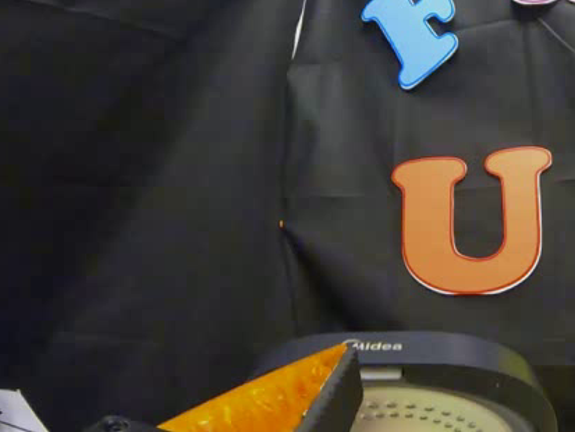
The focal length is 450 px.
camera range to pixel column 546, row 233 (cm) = 64.2
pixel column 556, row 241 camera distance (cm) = 62.7
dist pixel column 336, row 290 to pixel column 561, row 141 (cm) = 57.5
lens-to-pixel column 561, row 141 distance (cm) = 63.3
